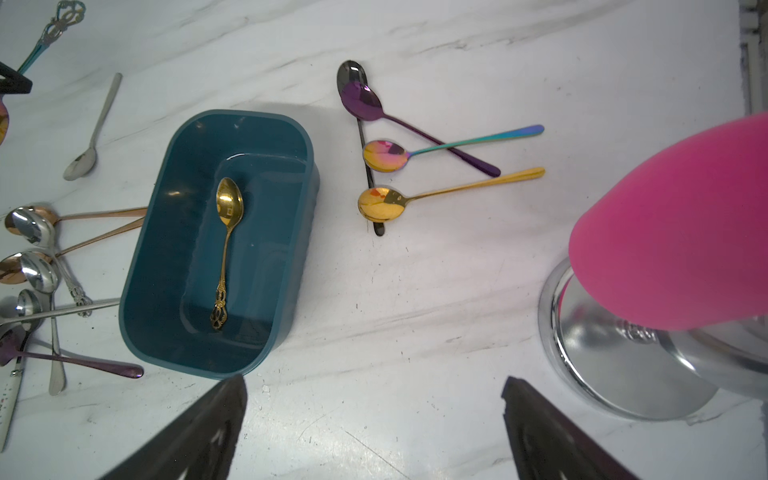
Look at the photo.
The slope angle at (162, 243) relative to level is 79°.
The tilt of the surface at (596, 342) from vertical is 87°.
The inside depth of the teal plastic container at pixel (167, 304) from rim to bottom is 0.061 metres.
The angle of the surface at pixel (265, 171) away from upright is 88°.
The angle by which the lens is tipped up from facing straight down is 13°.
